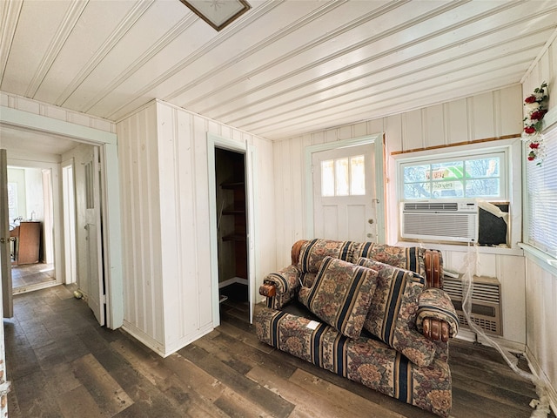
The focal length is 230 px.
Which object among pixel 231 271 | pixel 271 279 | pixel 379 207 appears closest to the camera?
pixel 271 279

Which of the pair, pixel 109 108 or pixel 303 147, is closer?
pixel 109 108

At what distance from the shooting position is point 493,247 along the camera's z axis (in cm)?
216

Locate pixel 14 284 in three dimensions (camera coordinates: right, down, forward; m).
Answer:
(-4.48, 1.28, 3.85)

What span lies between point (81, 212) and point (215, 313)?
2379mm

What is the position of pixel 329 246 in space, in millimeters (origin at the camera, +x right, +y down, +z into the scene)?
(557, 414, 2486)

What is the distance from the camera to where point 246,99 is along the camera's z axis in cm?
215

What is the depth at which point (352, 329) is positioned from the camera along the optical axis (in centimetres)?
174

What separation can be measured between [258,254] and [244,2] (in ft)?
8.69

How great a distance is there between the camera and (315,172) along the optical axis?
3.12m

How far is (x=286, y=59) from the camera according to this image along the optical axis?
1575mm

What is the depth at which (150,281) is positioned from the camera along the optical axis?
2.24 metres

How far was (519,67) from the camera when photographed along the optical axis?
1.76 meters

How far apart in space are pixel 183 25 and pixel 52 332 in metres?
3.30

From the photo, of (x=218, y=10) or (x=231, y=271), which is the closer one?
(x=218, y=10)

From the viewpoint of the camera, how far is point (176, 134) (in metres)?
2.25

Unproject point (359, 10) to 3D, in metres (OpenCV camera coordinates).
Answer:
(0.43, -1.04, 1.20)

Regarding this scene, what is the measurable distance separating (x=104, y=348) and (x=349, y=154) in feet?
11.0

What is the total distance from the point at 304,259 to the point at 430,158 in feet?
5.71

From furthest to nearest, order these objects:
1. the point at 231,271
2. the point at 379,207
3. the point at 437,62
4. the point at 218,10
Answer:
the point at 231,271 > the point at 379,207 > the point at 437,62 > the point at 218,10

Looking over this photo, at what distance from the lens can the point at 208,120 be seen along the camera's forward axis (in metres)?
2.56

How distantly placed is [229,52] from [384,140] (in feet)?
6.43

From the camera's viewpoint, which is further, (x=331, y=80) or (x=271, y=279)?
(x=271, y=279)
